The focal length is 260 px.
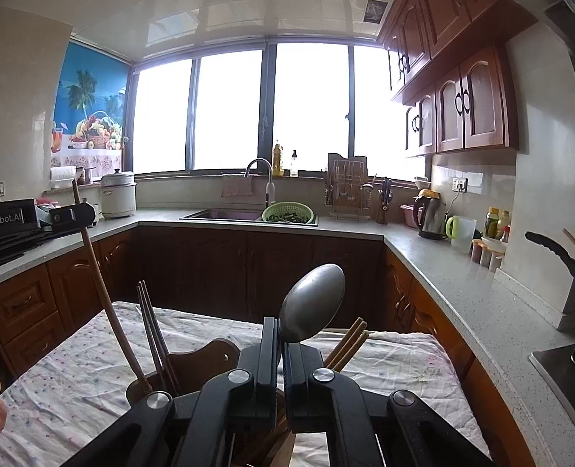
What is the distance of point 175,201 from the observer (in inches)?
78.03

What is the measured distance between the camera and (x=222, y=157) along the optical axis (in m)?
2.074

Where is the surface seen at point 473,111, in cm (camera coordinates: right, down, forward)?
(76.7, -52.5, 79.2)

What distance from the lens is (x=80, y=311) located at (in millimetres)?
946

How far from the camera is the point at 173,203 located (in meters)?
1.989

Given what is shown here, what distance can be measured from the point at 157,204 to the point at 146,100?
106.7 cm

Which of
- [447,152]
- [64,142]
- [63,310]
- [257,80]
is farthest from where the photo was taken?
[257,80]

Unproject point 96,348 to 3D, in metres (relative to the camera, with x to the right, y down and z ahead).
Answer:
(-0.377, 0.219, 0.378)

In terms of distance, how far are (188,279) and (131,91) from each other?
6.422ft

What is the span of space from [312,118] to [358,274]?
1285mm

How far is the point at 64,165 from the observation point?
1.348 meters

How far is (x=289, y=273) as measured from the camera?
1.382 metres

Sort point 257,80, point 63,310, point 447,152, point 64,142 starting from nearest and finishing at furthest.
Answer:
point 63,310 < point 447,152 < point 64,142 < point 257,80

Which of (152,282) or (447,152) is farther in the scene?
(152,282)

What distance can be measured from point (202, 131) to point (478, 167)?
2.065m

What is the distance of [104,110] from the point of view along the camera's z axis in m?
1.672

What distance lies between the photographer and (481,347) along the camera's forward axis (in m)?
0.363

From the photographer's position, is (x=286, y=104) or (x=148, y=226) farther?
(x=286, y=104)

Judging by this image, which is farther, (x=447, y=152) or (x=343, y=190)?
(x=343, y=190)

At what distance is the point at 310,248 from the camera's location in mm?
1335

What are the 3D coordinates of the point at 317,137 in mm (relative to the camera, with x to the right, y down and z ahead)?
(235, -753, 1943)

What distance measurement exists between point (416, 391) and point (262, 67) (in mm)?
2280

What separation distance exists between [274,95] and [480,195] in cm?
164.4
